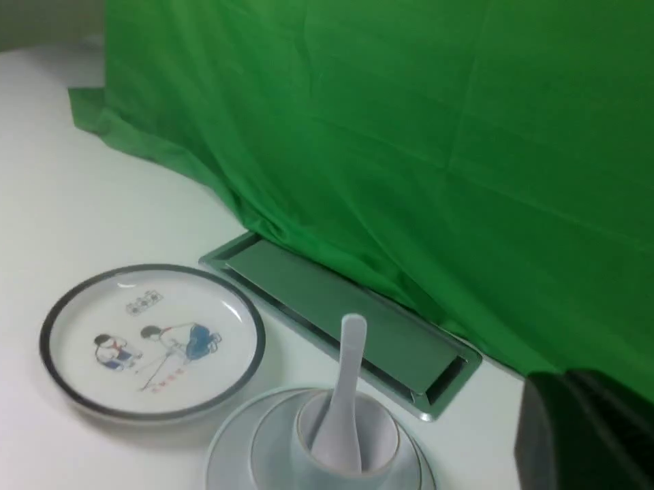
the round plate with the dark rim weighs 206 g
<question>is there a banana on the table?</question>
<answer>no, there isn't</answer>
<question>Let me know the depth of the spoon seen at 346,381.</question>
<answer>17.2 inches</answer>
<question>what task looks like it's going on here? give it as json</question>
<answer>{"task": "handling or arranging tableware on a table", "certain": false}</answer>
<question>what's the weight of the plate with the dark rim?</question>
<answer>206 g</answer>
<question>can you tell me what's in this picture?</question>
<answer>a white table in front of a green cloth, with a round dark-rimmed plate showing two drawn figures, a white spoon standing in a cup on some stacked dishes, and a green rectangular tray-like object.</answer>
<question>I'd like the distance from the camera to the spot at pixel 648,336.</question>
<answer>20.8 inches</answer>
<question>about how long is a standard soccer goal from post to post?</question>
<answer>a full-size soccer goal is about 7.32 metres wide.</answer>
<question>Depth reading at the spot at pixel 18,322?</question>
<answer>22.1 inches</answer>
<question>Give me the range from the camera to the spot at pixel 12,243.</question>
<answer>25.3 inches</answer>
